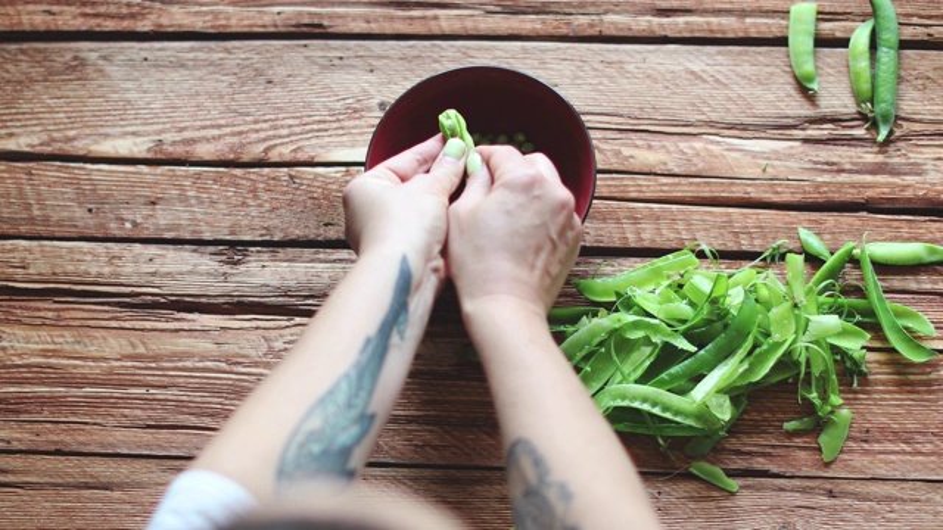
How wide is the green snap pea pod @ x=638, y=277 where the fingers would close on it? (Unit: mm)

15 mm

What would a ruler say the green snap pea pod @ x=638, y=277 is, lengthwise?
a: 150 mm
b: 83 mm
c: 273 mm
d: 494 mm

b

